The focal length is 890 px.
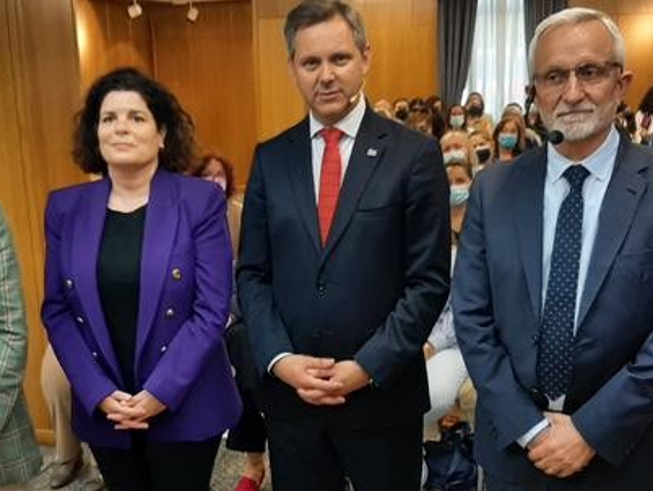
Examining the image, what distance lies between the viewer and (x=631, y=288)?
1983mm

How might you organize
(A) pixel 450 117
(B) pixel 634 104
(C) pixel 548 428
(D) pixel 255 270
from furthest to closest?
(B) pixel 634 104, (A) pixel 450 117, (D) pixel 255 270, (C) pixel 548 428

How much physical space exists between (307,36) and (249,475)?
7.75ft

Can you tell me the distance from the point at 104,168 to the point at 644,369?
4.96ft

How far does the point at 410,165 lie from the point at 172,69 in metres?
15.0

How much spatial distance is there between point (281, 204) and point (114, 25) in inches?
537

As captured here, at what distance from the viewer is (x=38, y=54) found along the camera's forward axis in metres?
4.28

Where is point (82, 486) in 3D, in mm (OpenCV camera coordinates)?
(-1142, 1126, 4041)

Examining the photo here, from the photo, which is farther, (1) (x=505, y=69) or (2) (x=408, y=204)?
(1) (x=505, y=69)

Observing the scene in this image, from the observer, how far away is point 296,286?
234 centimetres

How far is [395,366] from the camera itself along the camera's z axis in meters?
2.26

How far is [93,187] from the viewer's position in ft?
8.04

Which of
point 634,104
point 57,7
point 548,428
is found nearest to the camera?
point 548,428

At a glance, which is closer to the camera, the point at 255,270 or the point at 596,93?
the point at 596,93

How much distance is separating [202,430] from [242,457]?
206 cm

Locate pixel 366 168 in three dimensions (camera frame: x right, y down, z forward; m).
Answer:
(0.10, -0.19, 2.29)

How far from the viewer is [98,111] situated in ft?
8.04

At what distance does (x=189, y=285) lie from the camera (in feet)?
7.90

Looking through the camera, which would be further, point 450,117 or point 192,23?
point 192,23

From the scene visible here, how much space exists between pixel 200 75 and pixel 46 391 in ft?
42.6

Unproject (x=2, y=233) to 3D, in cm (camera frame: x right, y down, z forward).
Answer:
(-90, -3, 243)

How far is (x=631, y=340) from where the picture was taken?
202 centimetres

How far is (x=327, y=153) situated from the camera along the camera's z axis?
2.37m
